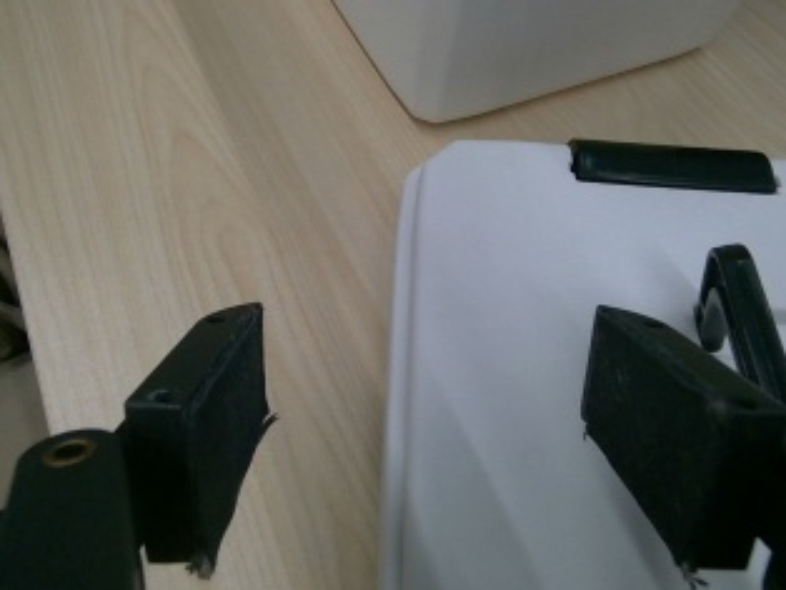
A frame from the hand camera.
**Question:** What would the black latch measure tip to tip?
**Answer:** 0.068 m.

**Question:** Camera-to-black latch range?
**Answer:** 0.179 m.

